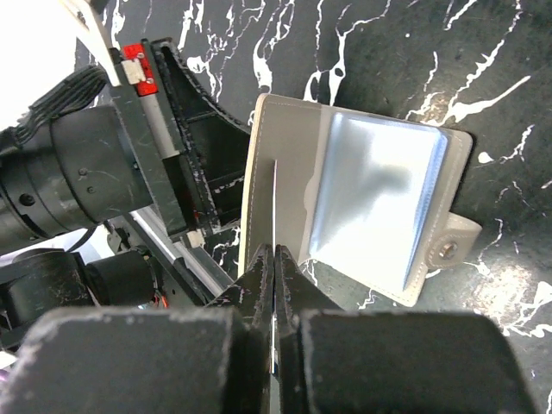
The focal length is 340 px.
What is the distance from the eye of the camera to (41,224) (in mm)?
157

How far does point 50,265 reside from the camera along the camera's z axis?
0.981 ft

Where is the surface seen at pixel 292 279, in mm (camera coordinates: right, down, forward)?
(4, 21, 103)

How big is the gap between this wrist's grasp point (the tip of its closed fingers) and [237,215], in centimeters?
5.0

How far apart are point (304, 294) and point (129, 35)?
0.366m

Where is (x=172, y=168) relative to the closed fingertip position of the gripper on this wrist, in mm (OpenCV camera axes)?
(-49, -39, 11)

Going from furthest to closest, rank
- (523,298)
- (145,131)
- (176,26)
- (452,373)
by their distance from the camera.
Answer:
(176,26), (523,298), (145,131), (452,373)

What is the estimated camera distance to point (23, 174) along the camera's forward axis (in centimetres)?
14.8

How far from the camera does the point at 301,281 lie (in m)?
0.101

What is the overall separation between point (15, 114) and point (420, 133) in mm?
528

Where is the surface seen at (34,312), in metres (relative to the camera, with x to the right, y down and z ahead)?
(-0.203, 0.084, 0.276)

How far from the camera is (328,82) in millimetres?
214

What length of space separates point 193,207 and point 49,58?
0.429 m

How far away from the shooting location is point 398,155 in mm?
184

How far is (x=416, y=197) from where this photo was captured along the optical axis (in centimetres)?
18.0

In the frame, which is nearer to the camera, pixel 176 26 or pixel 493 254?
pixel 493 254

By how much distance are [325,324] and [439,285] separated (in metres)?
0.184

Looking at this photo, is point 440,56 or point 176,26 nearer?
point 440,56

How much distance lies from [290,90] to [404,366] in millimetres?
225

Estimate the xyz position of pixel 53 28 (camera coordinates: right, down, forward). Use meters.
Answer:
(-0.288, -0.233, 0.426)

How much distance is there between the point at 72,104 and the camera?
0.160 meters

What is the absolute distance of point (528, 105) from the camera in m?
0.152

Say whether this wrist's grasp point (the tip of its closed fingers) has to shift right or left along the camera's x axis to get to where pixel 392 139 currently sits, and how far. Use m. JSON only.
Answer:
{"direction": "right", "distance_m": 0.064}

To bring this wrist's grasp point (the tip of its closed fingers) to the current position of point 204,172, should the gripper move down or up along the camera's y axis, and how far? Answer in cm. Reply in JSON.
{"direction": "up", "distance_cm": 4.0}

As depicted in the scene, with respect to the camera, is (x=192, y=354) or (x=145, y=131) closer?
(x=192, y=354)

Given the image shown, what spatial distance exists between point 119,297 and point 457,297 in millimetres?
310

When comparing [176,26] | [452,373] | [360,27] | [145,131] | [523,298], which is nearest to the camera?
[452,373]
